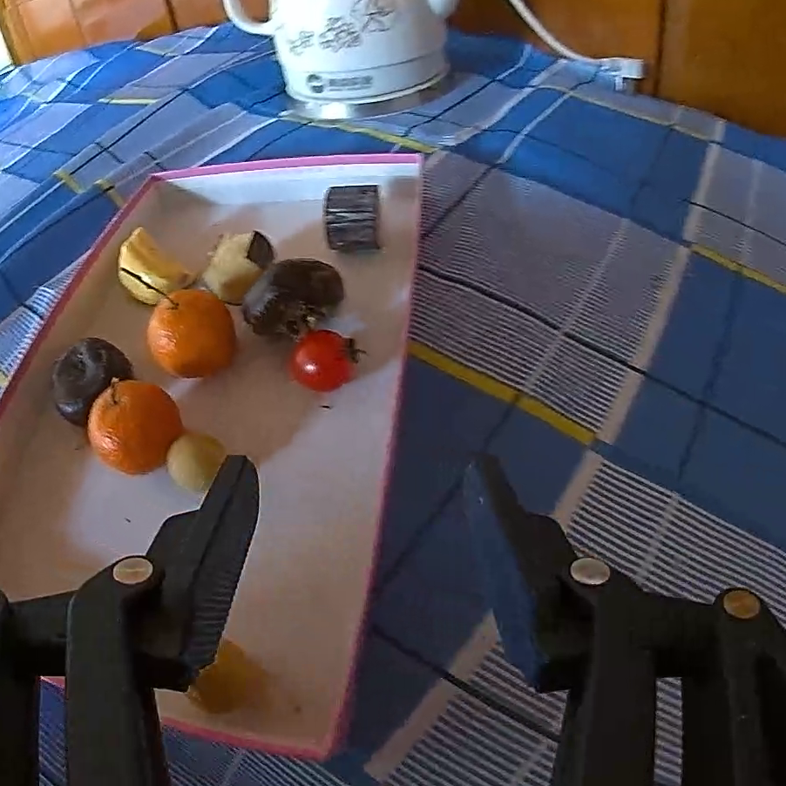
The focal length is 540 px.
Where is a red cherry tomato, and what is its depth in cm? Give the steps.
Position in the image: (325, 359)
Edges: (295, 348), (354, 375)
Size in pixels = sqrt((354 - 295)**2 + (375 - 348)**2) = 65 px
Actual size ~ 2.7 cm
Distance from the camera = focal length * actual size / size in pixels = 540 * 2.7 / 65 = 22.4 cm
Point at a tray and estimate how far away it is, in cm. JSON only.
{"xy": [34, 516], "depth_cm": 20.2}
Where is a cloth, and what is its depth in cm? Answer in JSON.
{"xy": [712, 347], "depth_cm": 22.6}
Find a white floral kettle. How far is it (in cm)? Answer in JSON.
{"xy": [359, 4], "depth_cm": 35.4}
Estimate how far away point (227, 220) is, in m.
0.336
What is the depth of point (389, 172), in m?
0.310
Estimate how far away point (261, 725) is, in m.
0.138
